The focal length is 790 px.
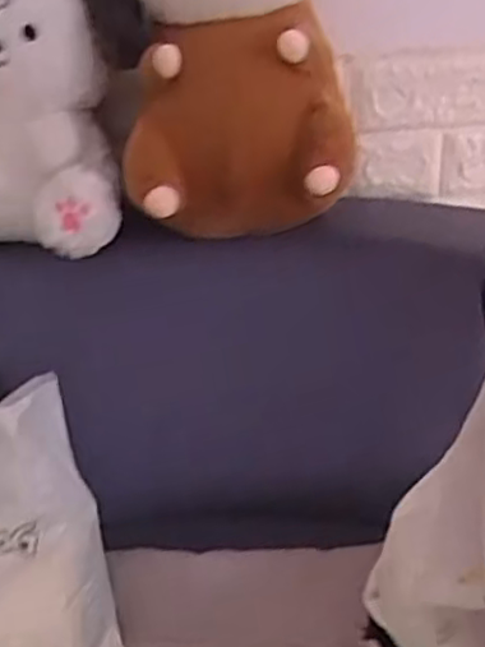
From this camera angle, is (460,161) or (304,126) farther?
(460,161)

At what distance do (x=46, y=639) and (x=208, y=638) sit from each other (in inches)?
6.68

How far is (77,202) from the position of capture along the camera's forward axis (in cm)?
72.4

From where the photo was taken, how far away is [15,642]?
0.736 m

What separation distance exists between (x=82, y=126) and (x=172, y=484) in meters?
0.398

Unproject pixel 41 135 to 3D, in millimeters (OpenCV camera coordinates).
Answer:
(-188, -169, 766)

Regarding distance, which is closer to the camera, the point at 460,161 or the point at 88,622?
the point at 88,622

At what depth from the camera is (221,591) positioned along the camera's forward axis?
814 mm

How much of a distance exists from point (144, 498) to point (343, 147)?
17.66 inches

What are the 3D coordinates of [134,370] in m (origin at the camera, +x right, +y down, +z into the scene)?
(-0.122, 0.055, 0.881)

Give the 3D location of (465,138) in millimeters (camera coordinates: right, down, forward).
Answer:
(229, -185, 876)

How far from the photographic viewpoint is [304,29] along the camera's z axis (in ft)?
2.299

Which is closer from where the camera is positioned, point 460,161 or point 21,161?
point 21,161

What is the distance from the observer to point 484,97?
855 millimetres

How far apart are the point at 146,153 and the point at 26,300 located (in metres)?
0.215

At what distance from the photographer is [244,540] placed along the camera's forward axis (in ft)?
2.986

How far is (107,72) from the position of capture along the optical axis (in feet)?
2.406

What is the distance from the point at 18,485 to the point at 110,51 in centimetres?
38.6

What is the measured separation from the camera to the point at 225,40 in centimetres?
69.7

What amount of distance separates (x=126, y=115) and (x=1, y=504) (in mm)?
451

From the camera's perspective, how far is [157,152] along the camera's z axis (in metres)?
0.709
